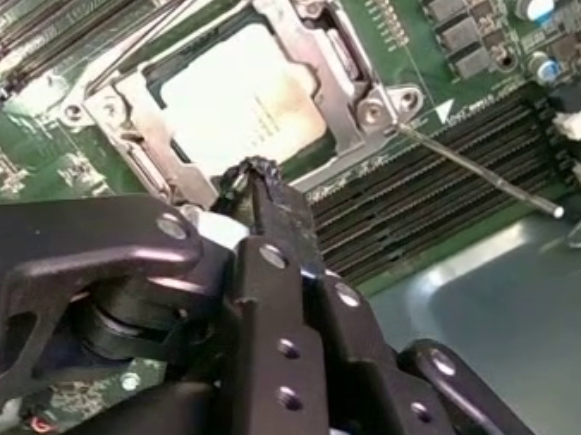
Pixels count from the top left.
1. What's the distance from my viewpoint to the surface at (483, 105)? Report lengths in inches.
9.3 in
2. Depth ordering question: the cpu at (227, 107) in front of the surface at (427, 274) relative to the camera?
yes
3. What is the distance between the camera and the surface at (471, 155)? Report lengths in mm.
242 mm
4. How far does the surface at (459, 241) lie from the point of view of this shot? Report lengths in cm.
26.0 cm
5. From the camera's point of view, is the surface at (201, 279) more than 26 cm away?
no
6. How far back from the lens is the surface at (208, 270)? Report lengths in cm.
11.9 cm
